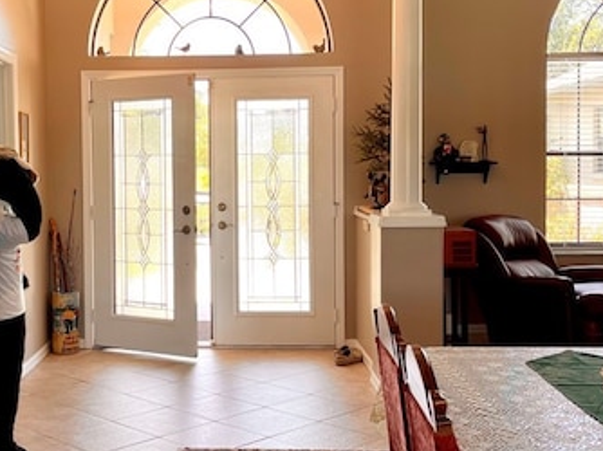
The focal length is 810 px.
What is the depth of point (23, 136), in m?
5.402
